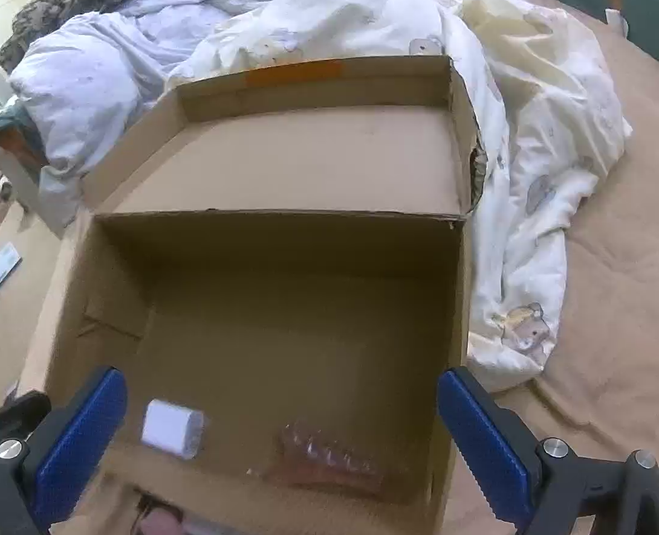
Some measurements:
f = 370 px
nearer to lens (pixel (x=211, y=441) / pixel (x=455, y=400)) = Pixel (x=455, y=400).
pixel (x=239, y=409) camera range = 0.28 m.
distance between pixel (x=172, y=285) and pixel (x=455, y=400) = 0.30 m.
closer: pixel (x=402, y=204) or pixel (x=162, y=299) = Pixel (x=402, y=204).
